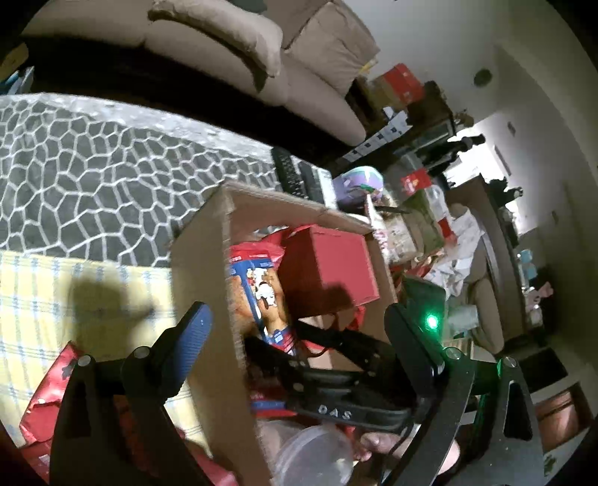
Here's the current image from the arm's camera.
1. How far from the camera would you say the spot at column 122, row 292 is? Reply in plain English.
Somewhere near 18.4 centimetres.
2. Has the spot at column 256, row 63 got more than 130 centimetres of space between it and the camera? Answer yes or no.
No
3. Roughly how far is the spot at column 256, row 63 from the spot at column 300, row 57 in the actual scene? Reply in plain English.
It comes to 62.1 centimetres.
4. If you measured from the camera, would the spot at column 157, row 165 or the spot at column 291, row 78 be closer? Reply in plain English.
The spot at column 157, row 165.
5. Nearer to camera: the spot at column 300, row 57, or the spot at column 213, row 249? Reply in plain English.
Closer: the spot at column 213, row 249
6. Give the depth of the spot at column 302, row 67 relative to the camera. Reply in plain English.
Its depth is about 100.3 centimetres.
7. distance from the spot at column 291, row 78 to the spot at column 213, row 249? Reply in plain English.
My estimate is 99.8 centimetres.
